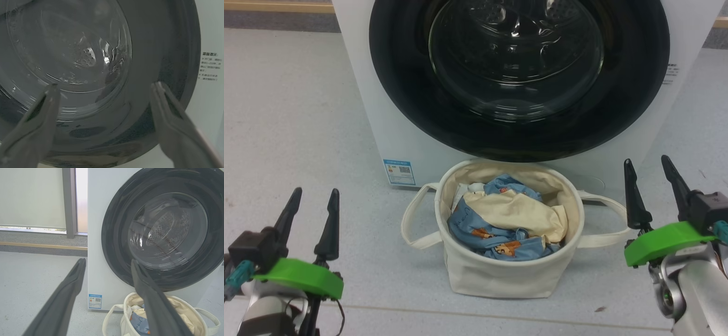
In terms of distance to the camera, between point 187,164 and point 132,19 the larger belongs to point 132,19.
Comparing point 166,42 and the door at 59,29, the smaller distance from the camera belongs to point 166,42.
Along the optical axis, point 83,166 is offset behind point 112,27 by 85 mm.
